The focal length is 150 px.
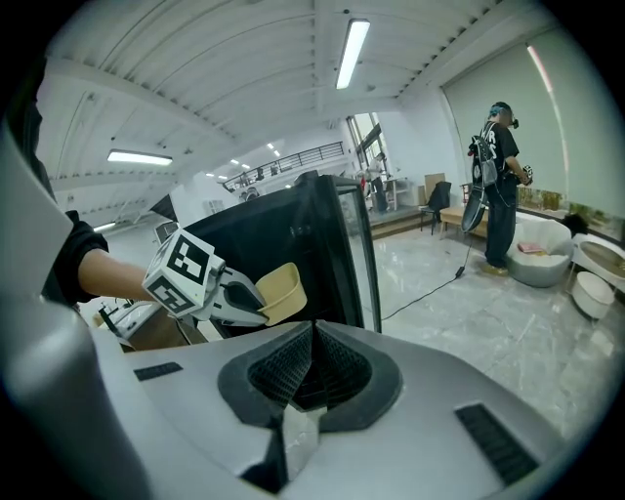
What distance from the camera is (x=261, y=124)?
2.401m

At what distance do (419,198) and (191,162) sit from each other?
17.065 ft

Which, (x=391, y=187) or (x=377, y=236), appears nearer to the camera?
(x=377, y=236)

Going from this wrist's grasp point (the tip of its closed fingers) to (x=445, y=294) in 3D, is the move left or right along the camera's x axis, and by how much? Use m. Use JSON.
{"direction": "right", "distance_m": 1.195}

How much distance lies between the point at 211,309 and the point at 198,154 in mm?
3842

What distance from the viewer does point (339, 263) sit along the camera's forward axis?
1.029 feet

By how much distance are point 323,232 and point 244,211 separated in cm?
17.2

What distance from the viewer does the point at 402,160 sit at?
9.765 ft

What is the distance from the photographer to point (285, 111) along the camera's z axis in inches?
88.49

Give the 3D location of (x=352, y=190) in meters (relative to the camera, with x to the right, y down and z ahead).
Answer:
(0.127, -0.192, 0.469)

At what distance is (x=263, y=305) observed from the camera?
0.823 feet

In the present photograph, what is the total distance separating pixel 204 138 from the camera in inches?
78.95

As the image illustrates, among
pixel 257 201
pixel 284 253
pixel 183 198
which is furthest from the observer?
pixel 183 198

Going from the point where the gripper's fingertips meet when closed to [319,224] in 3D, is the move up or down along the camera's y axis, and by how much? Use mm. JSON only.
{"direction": "up", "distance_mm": 102}

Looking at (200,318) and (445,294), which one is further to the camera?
(445,294)

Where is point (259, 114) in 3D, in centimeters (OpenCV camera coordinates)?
(-101.2, -247.0, 208.3)

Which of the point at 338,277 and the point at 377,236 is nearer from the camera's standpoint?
the point at 338,277

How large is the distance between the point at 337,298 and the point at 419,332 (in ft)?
3.226

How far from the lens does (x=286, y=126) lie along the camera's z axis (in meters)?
2.761

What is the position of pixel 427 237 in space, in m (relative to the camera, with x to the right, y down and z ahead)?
(1.907, -0.177, 2.136)

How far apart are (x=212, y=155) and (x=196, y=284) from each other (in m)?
3.972

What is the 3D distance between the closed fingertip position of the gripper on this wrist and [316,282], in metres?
0.372

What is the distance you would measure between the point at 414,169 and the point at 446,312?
125.59 inches

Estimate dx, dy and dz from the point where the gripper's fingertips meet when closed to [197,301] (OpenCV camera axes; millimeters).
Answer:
(-128, 8, 33)

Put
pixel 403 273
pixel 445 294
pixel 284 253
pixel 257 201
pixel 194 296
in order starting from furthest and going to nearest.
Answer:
pixel 403 273, pixel 445 294, pixel 284 253, pixel 257 201, pixel 194 296

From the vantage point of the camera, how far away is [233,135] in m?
2.386

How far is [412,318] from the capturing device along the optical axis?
38.61 inches
